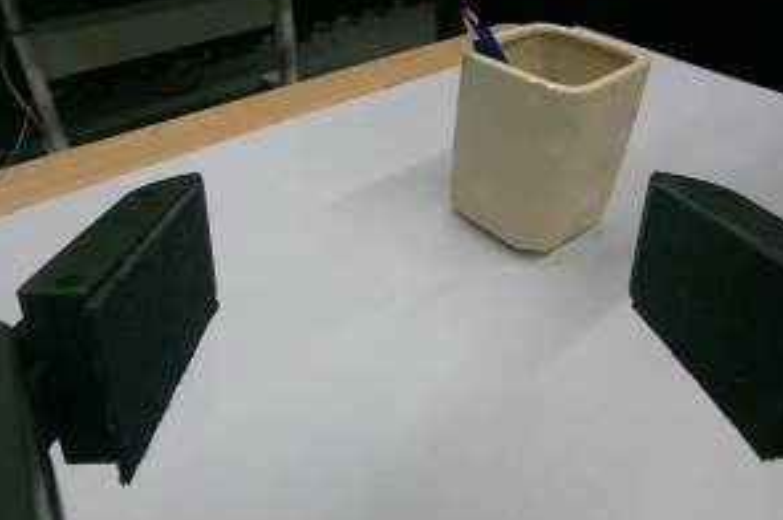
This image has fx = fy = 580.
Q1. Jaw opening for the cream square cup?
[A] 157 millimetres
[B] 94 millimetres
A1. [B] 94 millimetres

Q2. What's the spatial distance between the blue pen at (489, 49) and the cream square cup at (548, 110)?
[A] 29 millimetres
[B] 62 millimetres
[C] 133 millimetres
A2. [B] 62 millimetres

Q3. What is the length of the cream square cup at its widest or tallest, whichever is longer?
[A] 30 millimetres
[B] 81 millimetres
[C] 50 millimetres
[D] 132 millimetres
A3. [D] 132 millimetres

